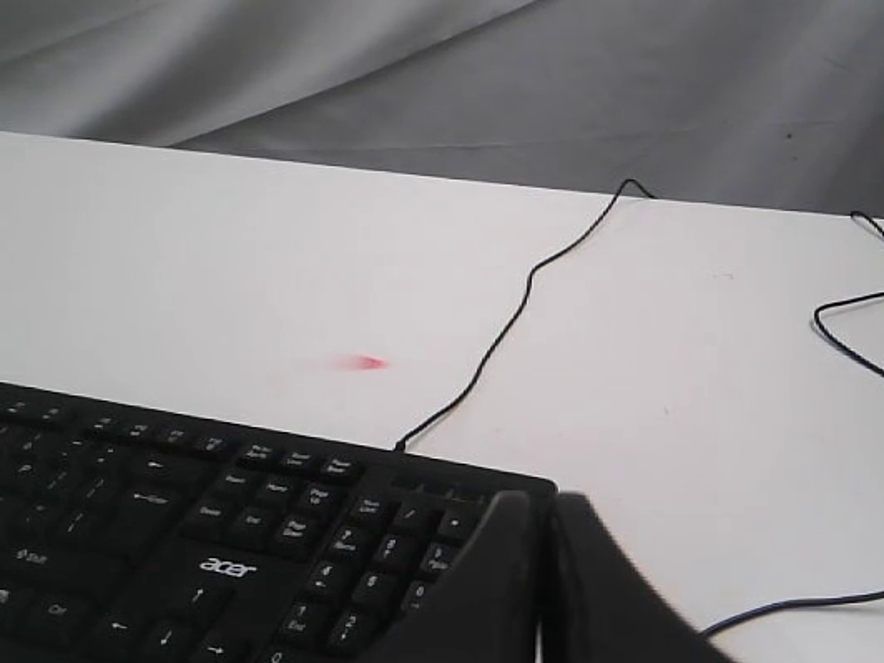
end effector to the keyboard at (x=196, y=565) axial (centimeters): 17.2
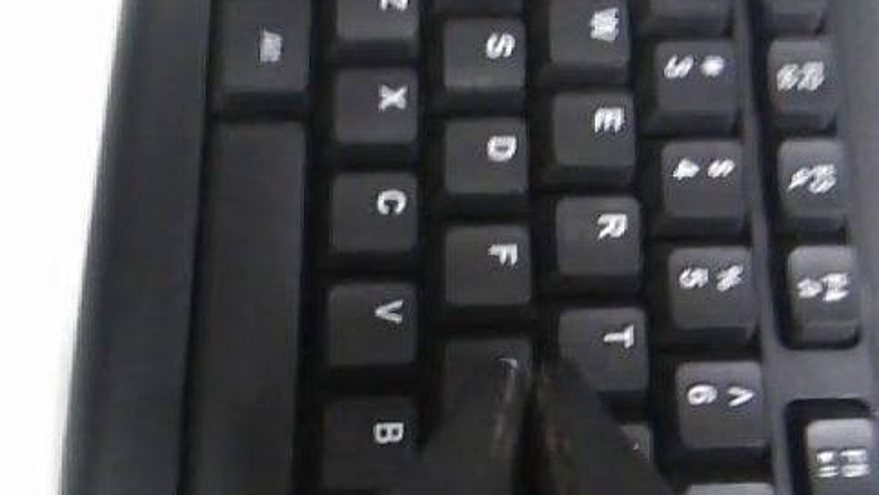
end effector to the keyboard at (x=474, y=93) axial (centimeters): 5.7
